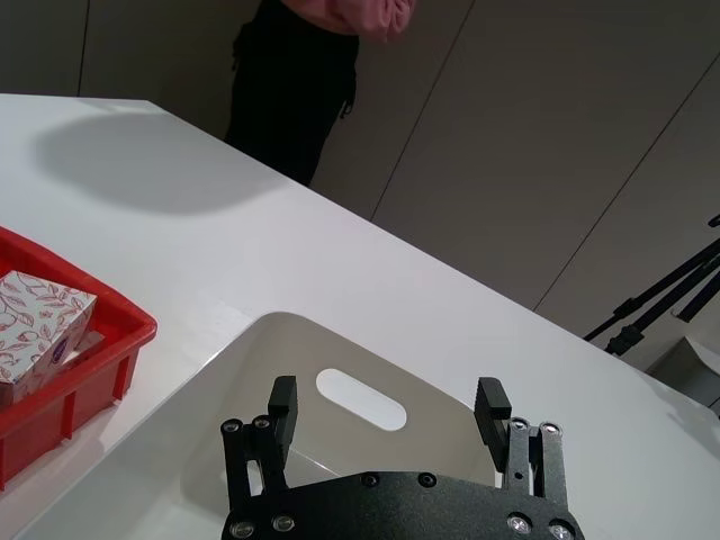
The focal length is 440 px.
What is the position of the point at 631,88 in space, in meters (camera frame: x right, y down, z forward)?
(0.966, -0.658, 1.567)

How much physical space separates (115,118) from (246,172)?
27.0cm

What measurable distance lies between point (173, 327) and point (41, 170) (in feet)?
1.155

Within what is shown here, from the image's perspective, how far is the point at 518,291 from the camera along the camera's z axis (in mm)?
2026

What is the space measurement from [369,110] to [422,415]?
1699 mm

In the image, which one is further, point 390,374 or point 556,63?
point 556,63

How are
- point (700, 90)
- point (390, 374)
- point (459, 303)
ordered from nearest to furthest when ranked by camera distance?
1. point (390, 374)
2. point (459, 303)
3. point (700, 90)

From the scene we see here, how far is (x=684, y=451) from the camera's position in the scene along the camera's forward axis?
66.9 centimetres

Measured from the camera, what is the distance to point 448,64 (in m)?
1.701

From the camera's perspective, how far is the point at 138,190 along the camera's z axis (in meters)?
0.669

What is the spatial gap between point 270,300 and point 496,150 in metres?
1.482

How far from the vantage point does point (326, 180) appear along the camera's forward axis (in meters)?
2.067

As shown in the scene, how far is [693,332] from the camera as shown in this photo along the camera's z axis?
1865mm

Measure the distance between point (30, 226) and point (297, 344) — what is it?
380 millimetres

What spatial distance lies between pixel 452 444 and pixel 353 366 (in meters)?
0.103

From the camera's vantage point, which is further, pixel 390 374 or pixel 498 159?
pixel 498 159

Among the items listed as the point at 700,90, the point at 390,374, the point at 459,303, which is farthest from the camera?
the point at 700,90

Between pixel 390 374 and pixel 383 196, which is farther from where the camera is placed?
pixel 383 196

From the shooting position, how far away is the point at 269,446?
0.469 feet

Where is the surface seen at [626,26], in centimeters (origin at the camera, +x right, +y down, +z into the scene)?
(90.4, -84.2, 149.8)

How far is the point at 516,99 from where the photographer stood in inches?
66.43

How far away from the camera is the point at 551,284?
1.971 m

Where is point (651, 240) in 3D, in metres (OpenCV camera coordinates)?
(1.183, -0.130, 1.787)
